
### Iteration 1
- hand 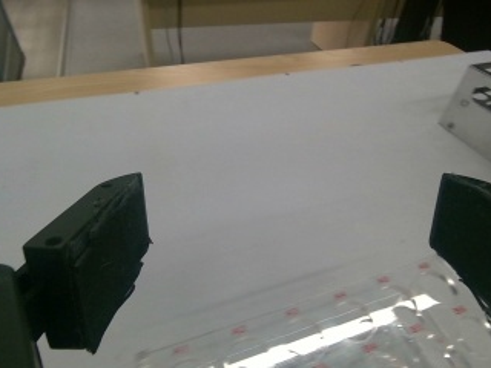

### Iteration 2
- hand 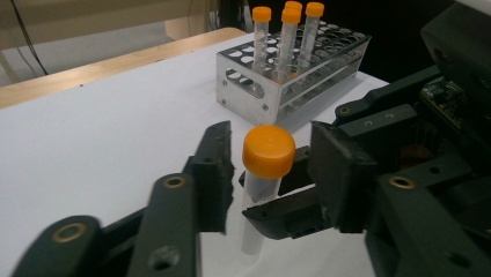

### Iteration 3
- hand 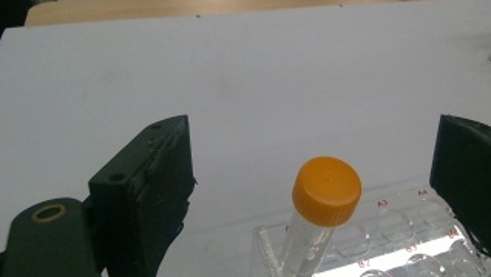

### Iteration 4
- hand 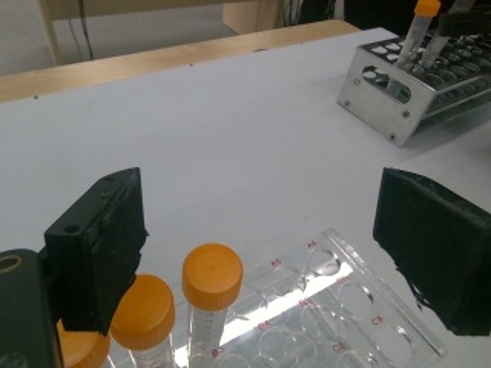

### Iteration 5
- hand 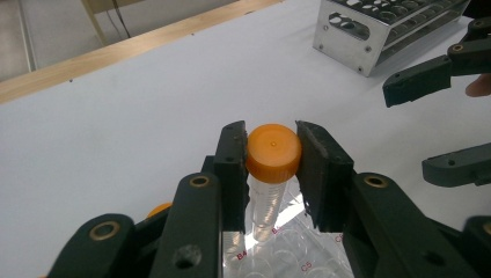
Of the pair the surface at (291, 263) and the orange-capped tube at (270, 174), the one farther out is the surface at (291, 263).
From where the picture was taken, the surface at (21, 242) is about 21 cm away.
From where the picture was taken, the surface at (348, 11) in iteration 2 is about 95 cm away.
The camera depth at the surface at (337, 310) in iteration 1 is 21 cm.
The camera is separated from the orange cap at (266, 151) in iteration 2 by 9 cm.
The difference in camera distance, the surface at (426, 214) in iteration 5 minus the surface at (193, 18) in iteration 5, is -29 cm.
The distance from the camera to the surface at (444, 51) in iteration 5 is 37 cm.
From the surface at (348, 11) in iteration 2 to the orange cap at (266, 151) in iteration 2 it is 106 cm.
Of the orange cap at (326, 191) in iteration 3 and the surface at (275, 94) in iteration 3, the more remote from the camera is the surface at (275, 94) in iteration 3.
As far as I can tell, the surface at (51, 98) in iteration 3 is 30 cm from the camera.
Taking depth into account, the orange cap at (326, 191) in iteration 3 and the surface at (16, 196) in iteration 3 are 22 cm apart.
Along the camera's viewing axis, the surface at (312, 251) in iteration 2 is 21 cm out.
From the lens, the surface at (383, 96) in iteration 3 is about 32 cm away.
